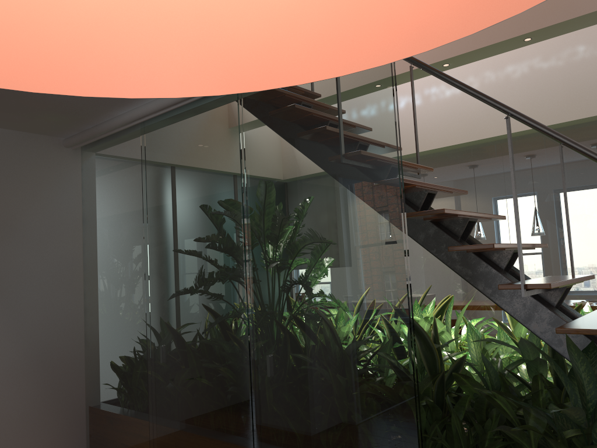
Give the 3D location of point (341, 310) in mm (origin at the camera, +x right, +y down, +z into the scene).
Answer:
(187, 378, 2260)

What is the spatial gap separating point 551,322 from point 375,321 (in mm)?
745

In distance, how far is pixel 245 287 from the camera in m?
2.66

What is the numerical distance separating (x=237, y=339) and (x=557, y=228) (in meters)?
2.71

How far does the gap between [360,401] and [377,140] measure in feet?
3.62

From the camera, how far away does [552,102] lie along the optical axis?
3.90m

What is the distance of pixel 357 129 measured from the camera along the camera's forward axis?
2.23 m

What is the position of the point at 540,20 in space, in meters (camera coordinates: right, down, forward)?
(1.52, -1.28, 3.25)

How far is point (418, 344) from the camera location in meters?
2.53

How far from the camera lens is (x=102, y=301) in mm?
3642

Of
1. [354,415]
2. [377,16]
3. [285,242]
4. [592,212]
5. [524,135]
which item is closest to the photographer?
[377,16]

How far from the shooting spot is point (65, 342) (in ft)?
12.1

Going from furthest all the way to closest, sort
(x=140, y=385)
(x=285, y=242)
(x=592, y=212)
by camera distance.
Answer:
(x=592, y=212) > (x=140, y=385) > (x=285, y=242)

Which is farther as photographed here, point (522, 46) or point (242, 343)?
point (522, 46)

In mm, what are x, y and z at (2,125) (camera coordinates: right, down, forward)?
(-1967, -656, 3430)

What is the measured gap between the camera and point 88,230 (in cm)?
380

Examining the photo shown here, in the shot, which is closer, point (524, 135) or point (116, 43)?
point (116, 43)

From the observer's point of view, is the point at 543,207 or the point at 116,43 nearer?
the point at 116,43

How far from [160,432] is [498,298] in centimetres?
210

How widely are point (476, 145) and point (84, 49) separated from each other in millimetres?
4507

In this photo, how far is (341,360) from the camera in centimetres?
225

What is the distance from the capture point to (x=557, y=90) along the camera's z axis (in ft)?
12.7

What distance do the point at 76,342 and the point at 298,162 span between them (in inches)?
93.2
